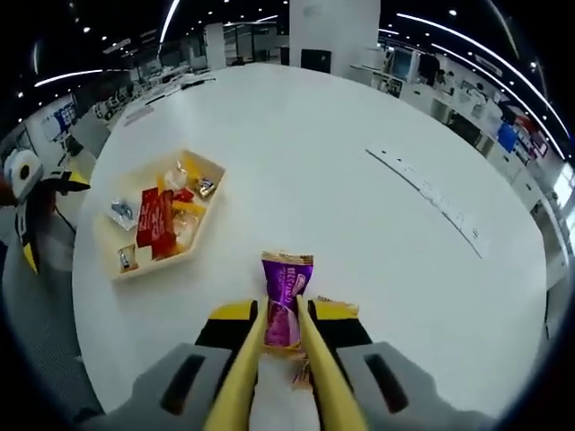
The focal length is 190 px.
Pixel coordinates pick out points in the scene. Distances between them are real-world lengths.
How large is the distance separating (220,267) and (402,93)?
231.0 cm

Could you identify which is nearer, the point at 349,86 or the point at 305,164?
the point at 305,164

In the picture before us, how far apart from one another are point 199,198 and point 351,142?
28.8cm

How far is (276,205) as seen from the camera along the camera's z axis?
23.2 cm

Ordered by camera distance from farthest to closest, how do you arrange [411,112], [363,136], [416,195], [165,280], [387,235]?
[411,112] → [363,136] → [416,195] → [387,235] → [165,280]

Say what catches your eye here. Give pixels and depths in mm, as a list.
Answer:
- beige tray [154,263]: 145 mm
- thin white strip [422,188]: 257 mm
- brown-wrapped snack [299,370]: 122 mm
- purple snack packet [286,292]: 134 mm

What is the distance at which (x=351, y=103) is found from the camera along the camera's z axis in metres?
0.490

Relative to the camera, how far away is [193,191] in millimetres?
238

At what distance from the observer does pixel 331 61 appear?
189.7 cm

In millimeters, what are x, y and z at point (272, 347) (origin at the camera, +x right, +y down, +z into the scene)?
(-9, 93, 111)

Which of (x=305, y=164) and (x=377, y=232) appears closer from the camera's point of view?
(x=377, y=232)

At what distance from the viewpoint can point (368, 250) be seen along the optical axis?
0.194 meters

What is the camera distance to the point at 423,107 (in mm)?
1320

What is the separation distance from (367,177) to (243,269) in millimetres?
221

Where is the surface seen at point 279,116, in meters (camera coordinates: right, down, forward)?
(-0.012, -0.240, 0.402)

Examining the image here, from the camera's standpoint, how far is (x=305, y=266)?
5.80 inches

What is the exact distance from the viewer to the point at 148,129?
42.7 cm

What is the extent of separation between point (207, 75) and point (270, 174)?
1.309 metres
